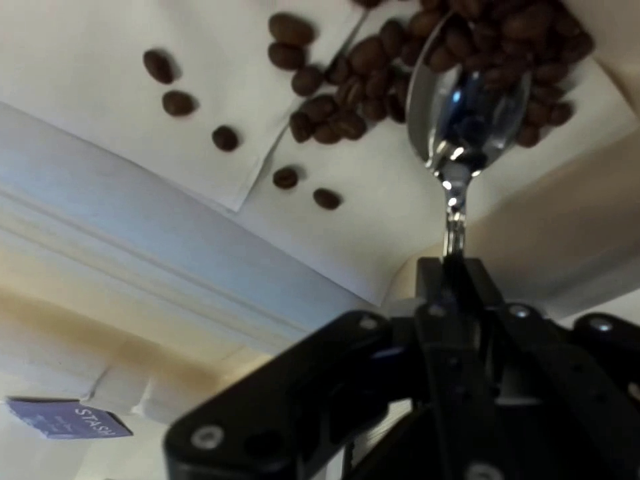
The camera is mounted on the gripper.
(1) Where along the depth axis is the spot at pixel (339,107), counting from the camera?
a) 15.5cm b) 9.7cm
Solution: a
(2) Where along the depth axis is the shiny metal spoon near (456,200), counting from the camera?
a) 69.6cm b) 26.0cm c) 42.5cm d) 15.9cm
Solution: d
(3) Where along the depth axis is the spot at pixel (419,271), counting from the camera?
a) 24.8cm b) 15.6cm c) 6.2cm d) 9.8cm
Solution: b
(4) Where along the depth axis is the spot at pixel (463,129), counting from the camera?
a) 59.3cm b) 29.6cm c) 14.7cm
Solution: c
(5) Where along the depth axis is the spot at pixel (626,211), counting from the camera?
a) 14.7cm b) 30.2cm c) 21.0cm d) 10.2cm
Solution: a
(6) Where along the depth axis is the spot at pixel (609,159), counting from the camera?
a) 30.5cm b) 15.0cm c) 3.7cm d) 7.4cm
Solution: b
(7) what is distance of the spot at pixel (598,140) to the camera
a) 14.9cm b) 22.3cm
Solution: a
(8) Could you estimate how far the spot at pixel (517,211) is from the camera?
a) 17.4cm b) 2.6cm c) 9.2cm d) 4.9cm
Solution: a
